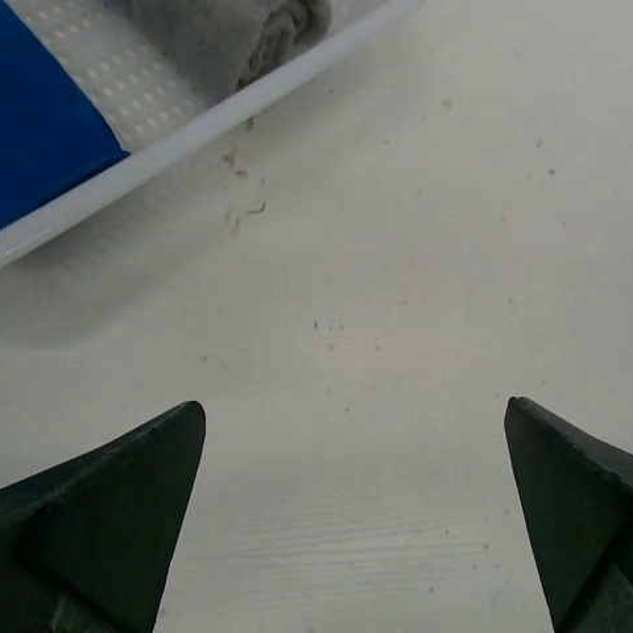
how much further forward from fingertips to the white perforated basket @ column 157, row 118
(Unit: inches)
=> 9.9 inches
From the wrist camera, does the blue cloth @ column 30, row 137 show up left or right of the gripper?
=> left
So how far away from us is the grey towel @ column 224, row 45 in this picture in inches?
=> 11.7 inches
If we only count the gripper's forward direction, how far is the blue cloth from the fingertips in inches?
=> 6.8 inches
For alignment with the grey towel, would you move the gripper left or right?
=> left
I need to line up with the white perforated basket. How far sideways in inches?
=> left 5.6 inches
